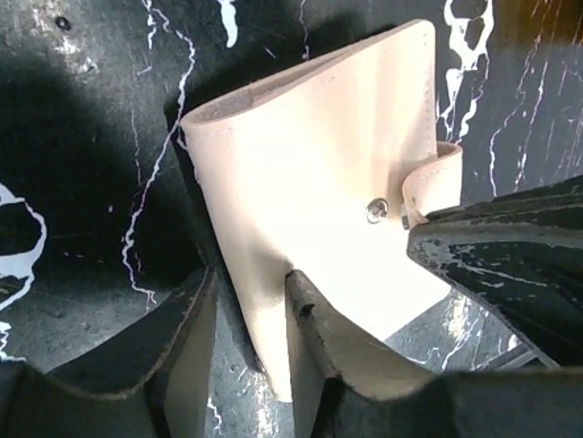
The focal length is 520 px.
1. How far does pixel x=154, y=410 lie from the point of view of this shot? [cm] Reply in plain English.
Around 6.5 cm.
2. For this image, is pixel x=466, y=301 less than 30 cm away from the camera?
Yes.
3. Estimate how far from the lens pixel x=530, y=269 is. [cm] Reply in plain English.
Looks like 12.4 cm.
4. So how far away from us is pixel x=381, y=242 in this picture? [cm] Reply in plain English.
About 16.6 cm from the camera.
5. what depth is pixel x=509, y=337 at
[cm] Reply in plain English.
Depth: 28.8 cm.
6. Say the depth of pixel x=116, y=177. [cm] Reply in plain English.
I'd say 12.3 cm.
